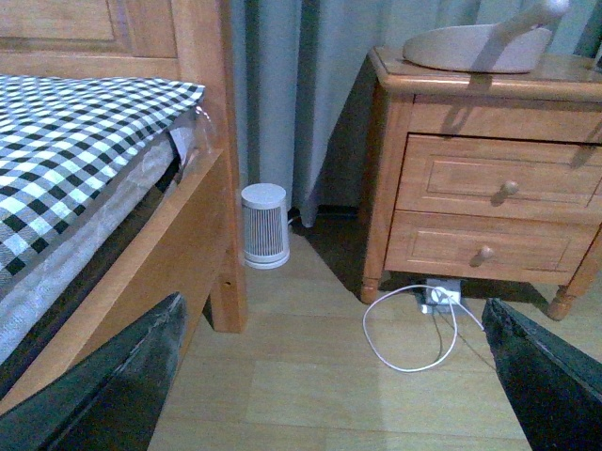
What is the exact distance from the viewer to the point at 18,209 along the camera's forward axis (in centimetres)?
21.8

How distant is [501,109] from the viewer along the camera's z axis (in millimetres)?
576

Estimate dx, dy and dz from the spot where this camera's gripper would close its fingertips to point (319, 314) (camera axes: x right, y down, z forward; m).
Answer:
(0.033, 0.165, 0.737)

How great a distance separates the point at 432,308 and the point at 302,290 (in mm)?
301

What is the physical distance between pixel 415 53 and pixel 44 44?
55.4 cm

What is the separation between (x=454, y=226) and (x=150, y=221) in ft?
1.794

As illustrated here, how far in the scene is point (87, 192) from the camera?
268 mm

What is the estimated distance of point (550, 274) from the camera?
0.726 meters

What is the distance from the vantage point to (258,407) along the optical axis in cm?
64.7

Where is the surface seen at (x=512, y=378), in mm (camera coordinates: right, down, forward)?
(50, 35, 88)

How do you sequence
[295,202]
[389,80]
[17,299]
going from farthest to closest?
[295,202]
[389,80]
[17,299]

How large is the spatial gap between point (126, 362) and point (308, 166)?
90.2cm

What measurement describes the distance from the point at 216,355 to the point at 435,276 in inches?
20.04

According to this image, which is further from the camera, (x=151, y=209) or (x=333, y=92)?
(x=333, y=92)

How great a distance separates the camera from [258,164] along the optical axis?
3.026 ft

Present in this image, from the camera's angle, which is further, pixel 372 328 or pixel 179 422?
pixel 372 328

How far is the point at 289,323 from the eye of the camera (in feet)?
2.667

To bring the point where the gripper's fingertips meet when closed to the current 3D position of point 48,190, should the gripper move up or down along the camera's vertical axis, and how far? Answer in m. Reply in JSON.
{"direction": "up", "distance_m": 0.048}

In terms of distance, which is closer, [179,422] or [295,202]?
[179,422]

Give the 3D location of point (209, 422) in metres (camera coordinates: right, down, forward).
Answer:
(-0.152, 0.320, 0.622)

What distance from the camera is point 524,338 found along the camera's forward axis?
0.084 m

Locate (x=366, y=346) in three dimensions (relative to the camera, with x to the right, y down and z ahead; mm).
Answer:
(134, 235, 763)

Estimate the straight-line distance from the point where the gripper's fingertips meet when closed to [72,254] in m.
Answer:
0.234

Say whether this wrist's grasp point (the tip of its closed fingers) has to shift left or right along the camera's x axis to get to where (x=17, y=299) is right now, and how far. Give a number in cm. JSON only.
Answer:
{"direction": "left", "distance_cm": 18.0}

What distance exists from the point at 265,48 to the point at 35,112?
1.880ft

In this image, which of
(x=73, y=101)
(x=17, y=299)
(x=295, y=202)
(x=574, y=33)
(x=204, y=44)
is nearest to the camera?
(x=17, y=299)

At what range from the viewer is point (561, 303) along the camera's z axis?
771mm
